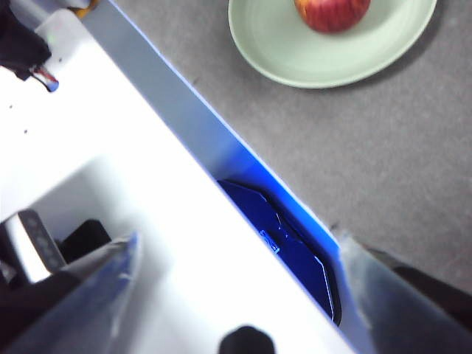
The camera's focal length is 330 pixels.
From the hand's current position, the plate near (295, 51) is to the right.
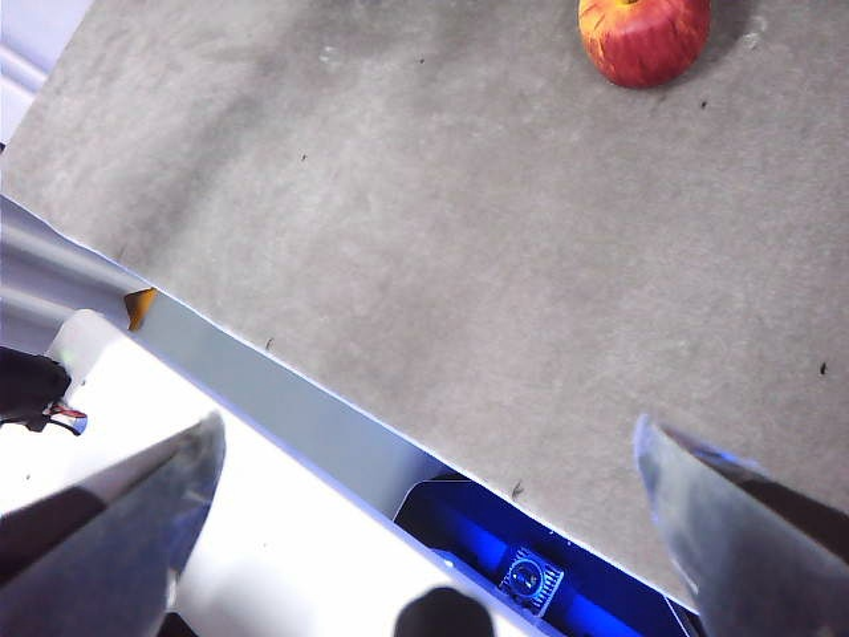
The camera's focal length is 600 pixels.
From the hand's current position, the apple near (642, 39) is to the right.
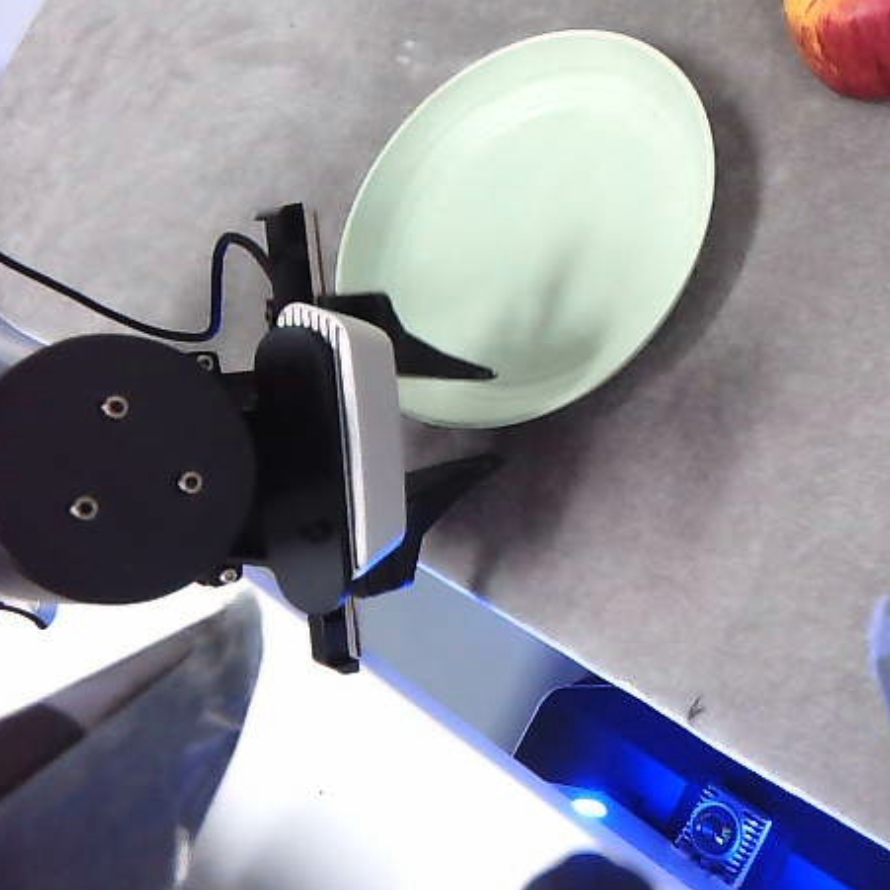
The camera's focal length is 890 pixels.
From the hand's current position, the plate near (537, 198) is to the left.
